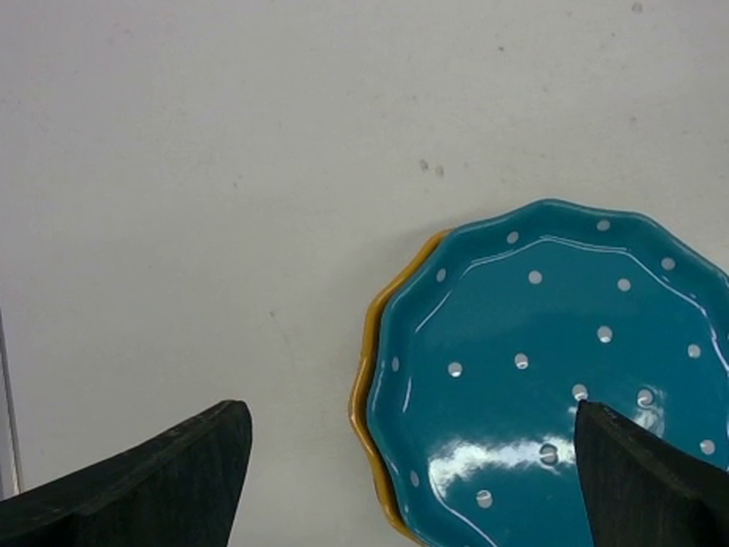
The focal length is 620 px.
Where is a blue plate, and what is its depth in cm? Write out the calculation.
Pixel: (547, 306)
Edge pixels: (405, 518), (724, 274)
Size in pixels = sqrt((724 - 405)^2 + (518 - 274)^2) = 402 px
Actual size ≈ 19.2 cm
Depth = focal length * actual size / size in pixels = 620 * 19.2 / 402 = 29.6 cm
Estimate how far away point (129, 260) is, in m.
0.402
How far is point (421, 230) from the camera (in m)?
0.395
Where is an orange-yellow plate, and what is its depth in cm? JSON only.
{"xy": [372, 327], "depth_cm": 29.1}
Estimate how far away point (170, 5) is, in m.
0.429
